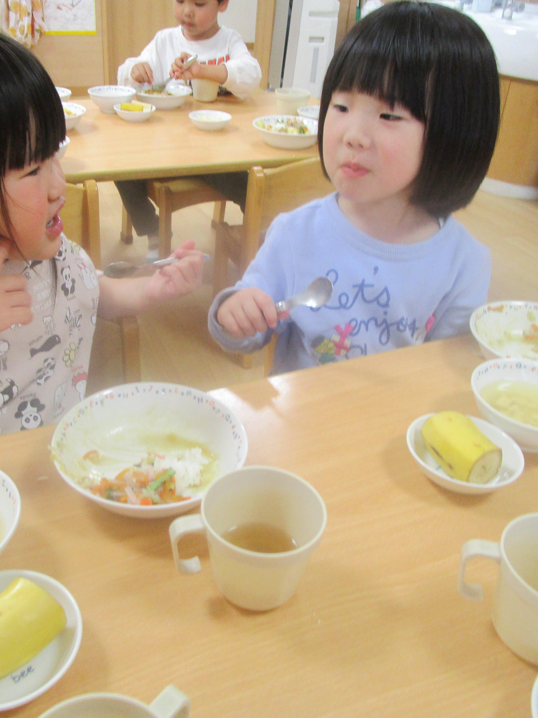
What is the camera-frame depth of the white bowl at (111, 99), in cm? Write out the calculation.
Edge pixels: (87, 91), (136, 91)
Real size parallel to the image plane ~ 19.2 cm
Size in pixels = 136 - 87 = 49 px
Focal length ~ 600 px
Distance from the camera = focal length * real size / size in pixels = 600 * 19.2 / 49 = 235.1 cm
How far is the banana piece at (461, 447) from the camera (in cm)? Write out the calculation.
Edge pixels: (429, 417), (492, 479)
Real size parallel to the image plane ~ 10.5 cm
Size in pixels = sqrt((492 - 429)**2 + (479 - 417)**2) = 88 px
Distance from the camera = focal length * real size / size in pixels = 600 * 10.5 / 88 = 71.6 cm
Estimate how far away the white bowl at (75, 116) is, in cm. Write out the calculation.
Edge pixels: (69, 101), (69, 130)
Real size parallel to the image plane ~ 10.1 cm
Size in pixels = 130 - 101 = 29 px
Distance from the camera = focal length * real size / size in pixels = 600 * 10.1 / 29 = 209.0 cm
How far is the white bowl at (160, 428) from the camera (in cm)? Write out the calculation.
Edge pixels: (50, 449), (248, 449)
Real size parallel to the image plane ~ 26.5 cm
Size in pixels = 248 - 50 = 198 px
Distance from the camera = focal length * real size / size in pixels = 600 * 26.5 / 198 = 80.3 cm
